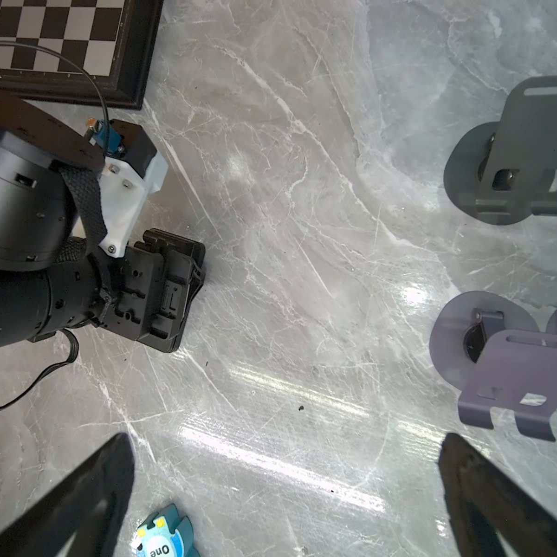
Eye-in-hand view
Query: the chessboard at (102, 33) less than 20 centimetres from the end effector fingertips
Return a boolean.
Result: false
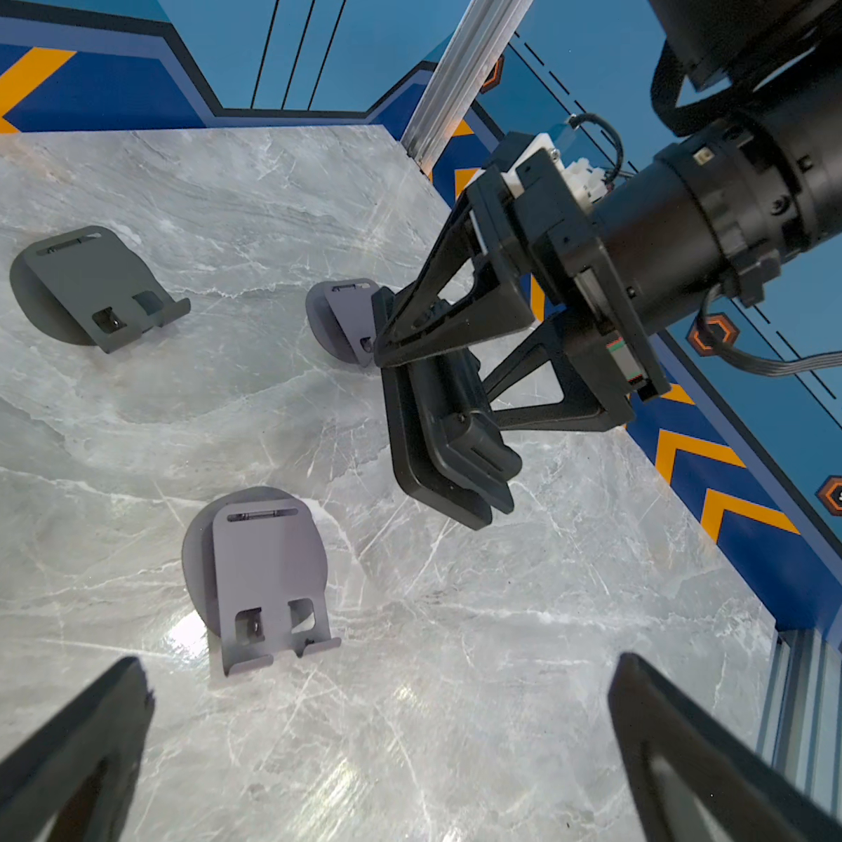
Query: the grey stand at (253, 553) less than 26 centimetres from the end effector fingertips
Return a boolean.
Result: true
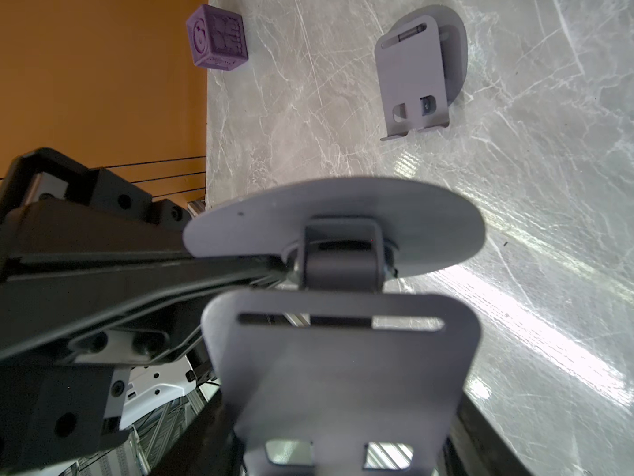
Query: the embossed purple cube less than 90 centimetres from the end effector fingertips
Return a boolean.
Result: true
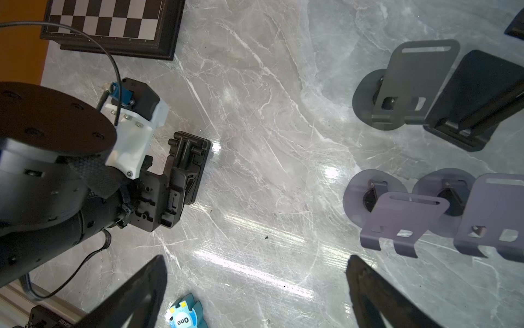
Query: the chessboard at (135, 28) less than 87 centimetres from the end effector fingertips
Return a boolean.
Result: true
